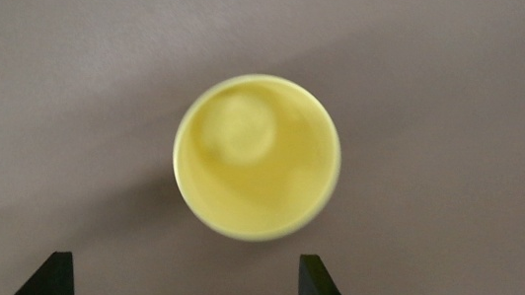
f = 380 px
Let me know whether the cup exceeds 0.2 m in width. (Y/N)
N.

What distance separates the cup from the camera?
0.262 m.

